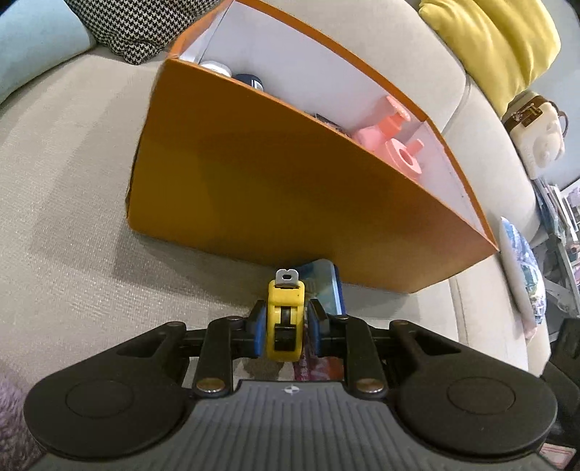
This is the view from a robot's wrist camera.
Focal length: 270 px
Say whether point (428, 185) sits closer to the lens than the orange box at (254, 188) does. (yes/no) no
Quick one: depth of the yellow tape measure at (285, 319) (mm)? Maybe 134 mm.
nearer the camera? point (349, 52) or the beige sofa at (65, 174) The beige sofa at (65, 174) is nearer.
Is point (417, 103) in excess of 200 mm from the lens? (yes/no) yes
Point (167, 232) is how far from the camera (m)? Roughly 0.156 m from the viewpoint.
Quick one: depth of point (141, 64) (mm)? Approximately 221 mm.
